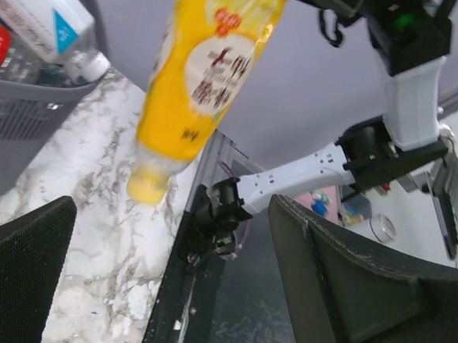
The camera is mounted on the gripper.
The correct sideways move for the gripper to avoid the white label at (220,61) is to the left.
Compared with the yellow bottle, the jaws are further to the left in the image.
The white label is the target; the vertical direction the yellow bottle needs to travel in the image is down.
